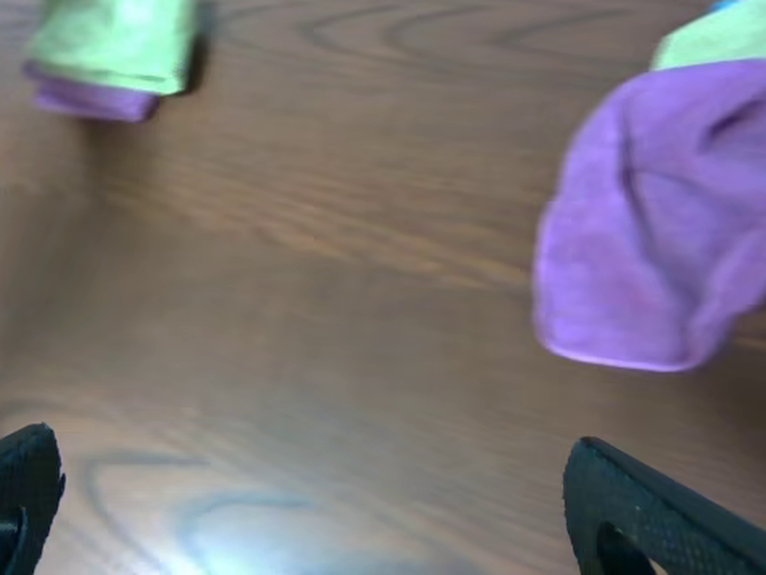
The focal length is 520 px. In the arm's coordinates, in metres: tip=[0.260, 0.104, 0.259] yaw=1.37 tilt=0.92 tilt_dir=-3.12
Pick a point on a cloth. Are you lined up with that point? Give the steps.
Cloth: pixel (687, 215)
Spot straight below the gripper: (430, 523)
Error right in the image ~ 0.194 m
Error up in the image ~ 0.191 m
Image right, in the arm's axes = (cos(yaw), sin(yaw)) = (cos(1.37), sin(1.37)) = (0.199, 0.980)
Image up, in the arm's axes = (-sin(yaw), cos(yaw)) = (-0.980, 0.199)
Move = error right * image right + error up * image up = 0.194 * (0.199, 0.980) + 0.191 * (-0.980, 0.199) = (-0.149, 0.228) m
Target = tip + move = (0.260, 0.104) + (-0.149, 0.228) = (0.111, 0.332) m
Length of the move = sqrt((-0.149)**2 + 0.228**2) = 0.272 m
Lined up (within 0.02 m)? 0.272 >= 0.02, so no
